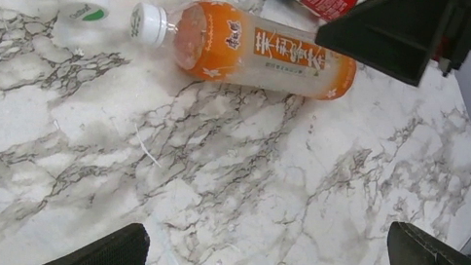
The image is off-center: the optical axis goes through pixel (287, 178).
What are the camera-frame x, y, z coordinates of the orange label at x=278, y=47, in millimeters? The axes are x right, y down, z forward.
(-7, -112, 359)
The camera defines the axes x right, y down, z forward. What's the position of the bottle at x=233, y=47 relative to it in millimeters?
(-42, -103, 331)
